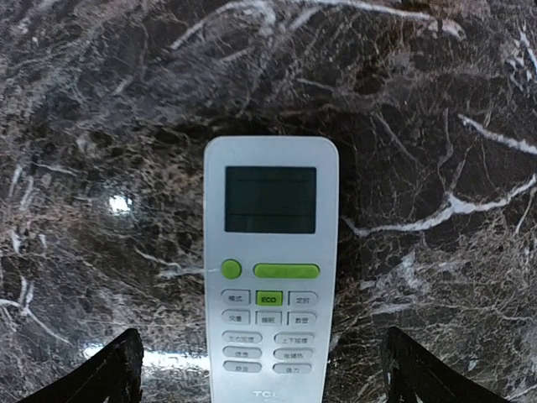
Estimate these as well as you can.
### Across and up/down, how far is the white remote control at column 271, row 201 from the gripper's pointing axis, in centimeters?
right 0.4 centimeters, then up 3.8 centimeters

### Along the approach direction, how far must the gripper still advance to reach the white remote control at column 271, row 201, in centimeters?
4.2 centimeters

